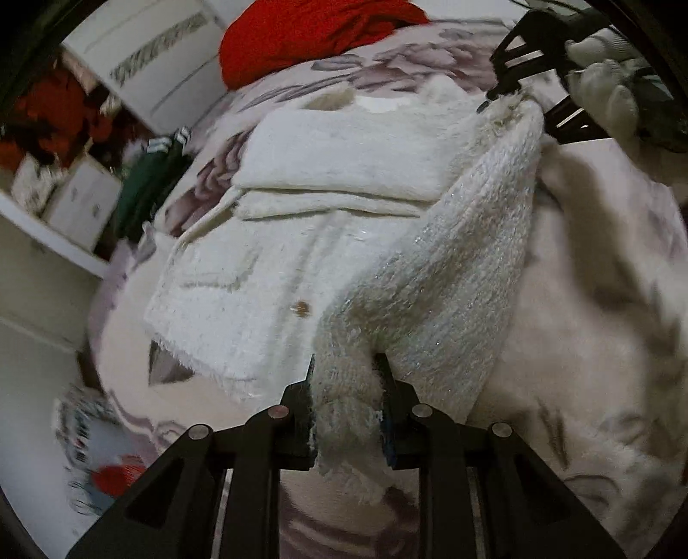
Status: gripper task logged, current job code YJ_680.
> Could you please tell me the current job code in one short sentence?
The current job code is YJ_680.
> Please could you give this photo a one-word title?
Laundry
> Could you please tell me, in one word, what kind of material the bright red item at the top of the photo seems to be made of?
Fabric
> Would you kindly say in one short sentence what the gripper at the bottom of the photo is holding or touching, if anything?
It is gripping part of a fluffy white garment.
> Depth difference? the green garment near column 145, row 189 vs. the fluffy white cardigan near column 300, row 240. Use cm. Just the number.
22.8
